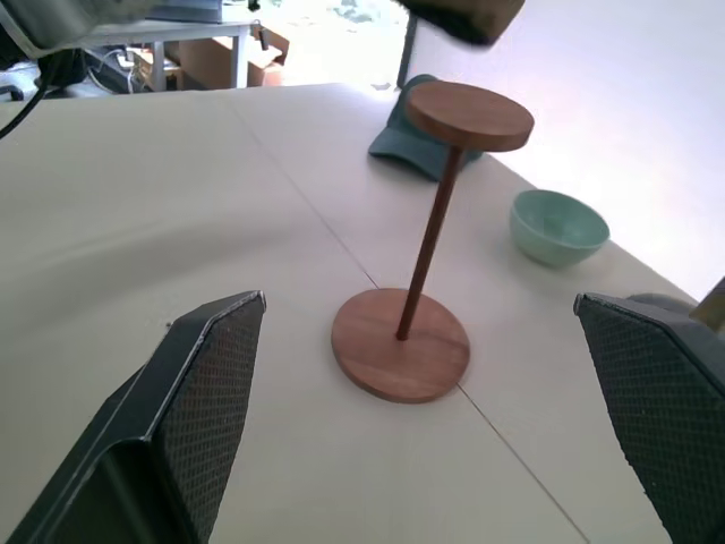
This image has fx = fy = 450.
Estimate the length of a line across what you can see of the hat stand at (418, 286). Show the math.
True size: about 26.7 cm
Endpoints: (382, 397), (484, 91)
Size in the image = sqrt((484 - 382)^2 + (397 - 91)^2) = 323 px
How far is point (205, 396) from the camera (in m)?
0.069
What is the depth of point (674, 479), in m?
0.069
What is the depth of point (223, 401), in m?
0.077
